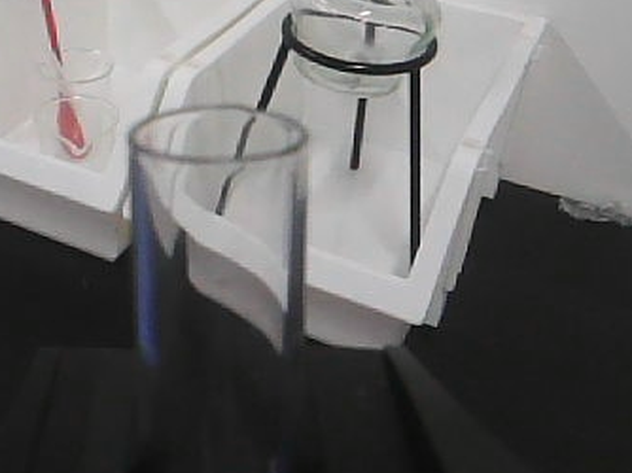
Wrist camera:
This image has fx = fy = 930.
* **the spot at pixel (330,201) depth:** 59 cm
* **upright tube position in the image:** (216,315)
